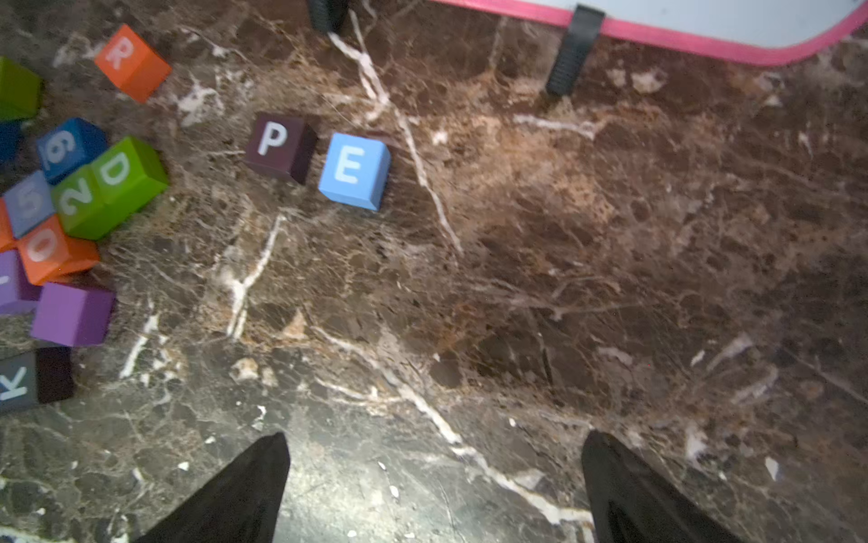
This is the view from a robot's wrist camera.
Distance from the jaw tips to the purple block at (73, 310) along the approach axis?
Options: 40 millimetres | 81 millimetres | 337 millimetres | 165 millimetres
81 millimetres
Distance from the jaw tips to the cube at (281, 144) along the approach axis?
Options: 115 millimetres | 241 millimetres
115 millimetres
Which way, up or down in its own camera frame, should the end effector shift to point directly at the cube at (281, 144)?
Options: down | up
up
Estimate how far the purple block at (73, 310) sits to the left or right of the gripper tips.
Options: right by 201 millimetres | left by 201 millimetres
left by 201 millimetres
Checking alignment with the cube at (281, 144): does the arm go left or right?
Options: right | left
left
